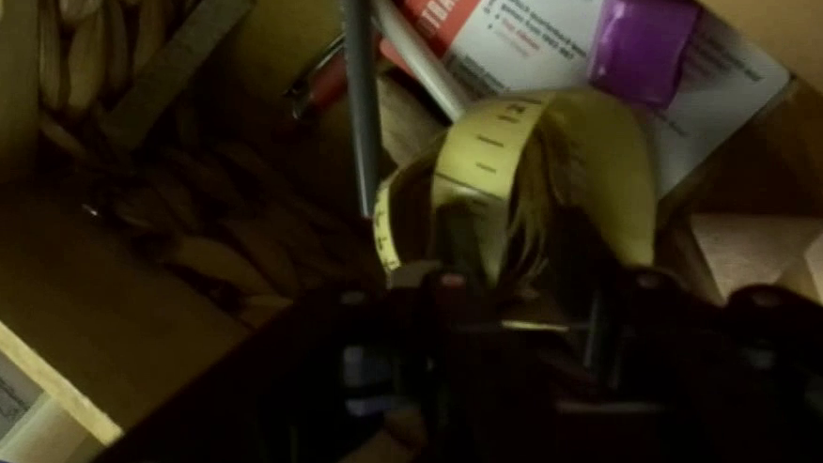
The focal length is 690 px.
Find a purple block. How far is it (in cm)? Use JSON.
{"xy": [643, 46], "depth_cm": 16.2}
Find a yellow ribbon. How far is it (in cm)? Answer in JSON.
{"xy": [489, 143], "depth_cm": 15.2}
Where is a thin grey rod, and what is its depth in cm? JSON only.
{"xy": [354, 27], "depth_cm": 18.8}
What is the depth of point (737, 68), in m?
0.166
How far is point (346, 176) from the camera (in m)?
0.239
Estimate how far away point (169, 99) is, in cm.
23.6
